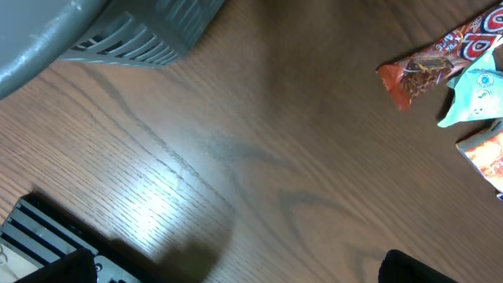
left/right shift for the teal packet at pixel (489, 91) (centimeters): 24.4 to the right
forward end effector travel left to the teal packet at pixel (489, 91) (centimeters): 21.5
